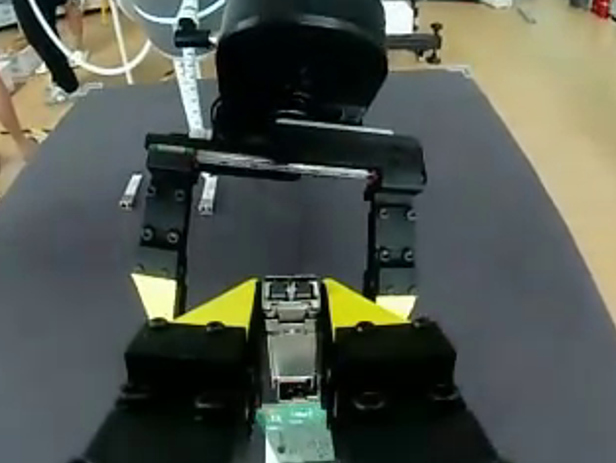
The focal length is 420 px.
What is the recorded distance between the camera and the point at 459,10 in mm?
2854

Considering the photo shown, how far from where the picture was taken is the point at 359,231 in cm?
40.5

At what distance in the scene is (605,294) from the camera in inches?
43.26

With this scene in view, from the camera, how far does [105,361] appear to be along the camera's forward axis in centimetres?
31.1

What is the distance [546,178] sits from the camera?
1.493 m

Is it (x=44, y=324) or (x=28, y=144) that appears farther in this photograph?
(x=28, y=144)

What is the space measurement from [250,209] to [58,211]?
0.238m

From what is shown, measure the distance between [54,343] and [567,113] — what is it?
225.7 cm

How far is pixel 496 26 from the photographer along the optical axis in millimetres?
2610

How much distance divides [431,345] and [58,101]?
2.789 meters

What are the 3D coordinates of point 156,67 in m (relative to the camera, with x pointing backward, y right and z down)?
(-2.350, -0.968, -0.995)

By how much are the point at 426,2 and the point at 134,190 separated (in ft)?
11.140

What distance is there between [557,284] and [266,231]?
0.286 meters

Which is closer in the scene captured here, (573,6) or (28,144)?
(28,144)

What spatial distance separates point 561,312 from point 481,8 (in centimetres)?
344.0

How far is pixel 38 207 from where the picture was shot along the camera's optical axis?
17.24 inches

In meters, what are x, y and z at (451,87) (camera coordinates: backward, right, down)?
(-0.585, 0.224, -0.214)

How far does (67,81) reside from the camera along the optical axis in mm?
2129

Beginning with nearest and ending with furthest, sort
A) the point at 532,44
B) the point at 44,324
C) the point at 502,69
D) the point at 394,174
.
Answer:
the point at 394,174 < the point at 44,324 < the point at 502,69 < the point at 532,44

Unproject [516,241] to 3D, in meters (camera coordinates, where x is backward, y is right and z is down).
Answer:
(-0.377, 0.205, 0.018)

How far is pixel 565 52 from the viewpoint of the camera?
2297mm

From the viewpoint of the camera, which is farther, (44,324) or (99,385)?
(44,324)

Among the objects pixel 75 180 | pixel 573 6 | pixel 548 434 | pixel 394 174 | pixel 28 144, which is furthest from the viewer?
pixel 573 6
